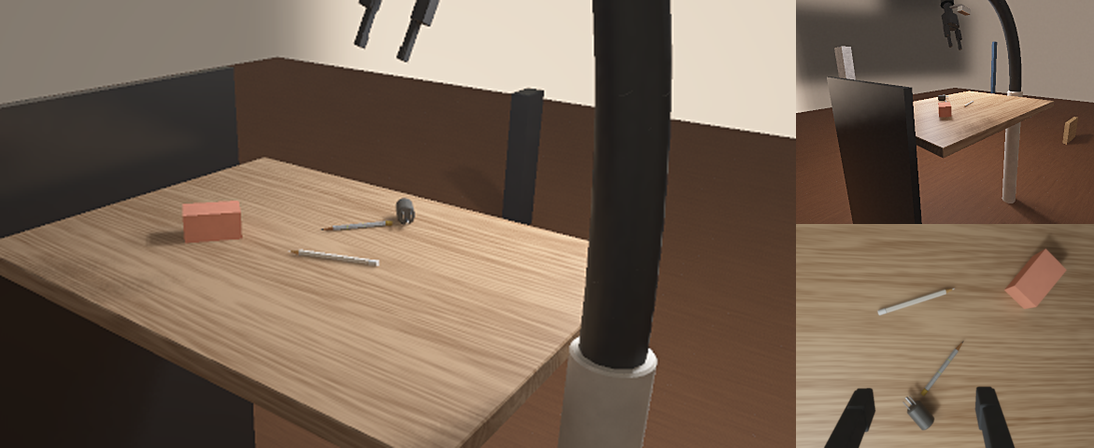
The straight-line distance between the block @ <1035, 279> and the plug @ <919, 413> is 0.283 m.
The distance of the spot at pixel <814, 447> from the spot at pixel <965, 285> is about 0.358 m.
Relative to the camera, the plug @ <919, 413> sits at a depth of 0.395 m.
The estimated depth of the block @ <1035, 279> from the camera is 0.411 m.
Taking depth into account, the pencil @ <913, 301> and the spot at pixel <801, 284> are 0.174 m apart.
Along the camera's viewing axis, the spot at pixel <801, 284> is 0.392 m out.
